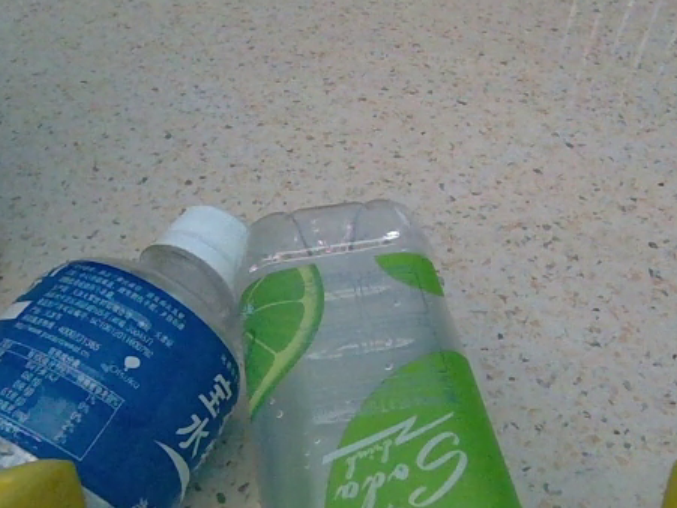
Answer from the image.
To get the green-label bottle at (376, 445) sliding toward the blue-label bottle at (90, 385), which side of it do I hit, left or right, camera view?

Right.

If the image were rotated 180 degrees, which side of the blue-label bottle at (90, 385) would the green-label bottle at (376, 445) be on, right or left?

Left.

